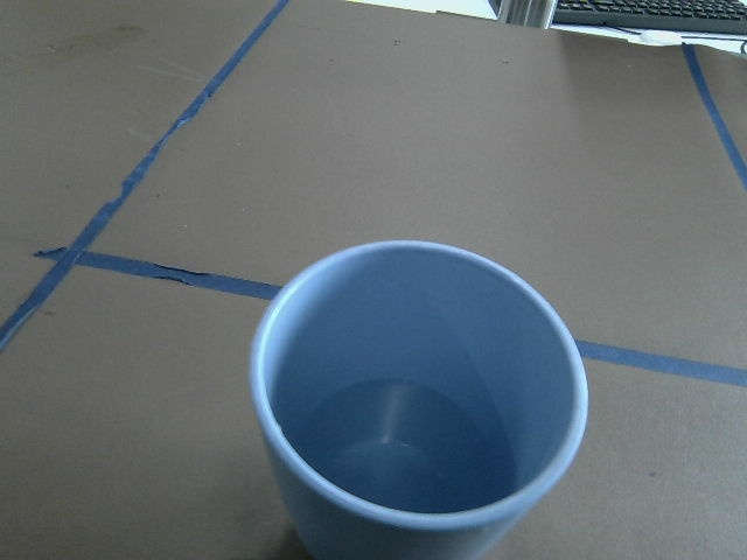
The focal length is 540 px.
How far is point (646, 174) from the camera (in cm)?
37.8
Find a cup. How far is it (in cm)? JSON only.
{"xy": [418, 379], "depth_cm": 19.0}
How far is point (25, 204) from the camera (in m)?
0.308
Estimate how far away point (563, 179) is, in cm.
36.6
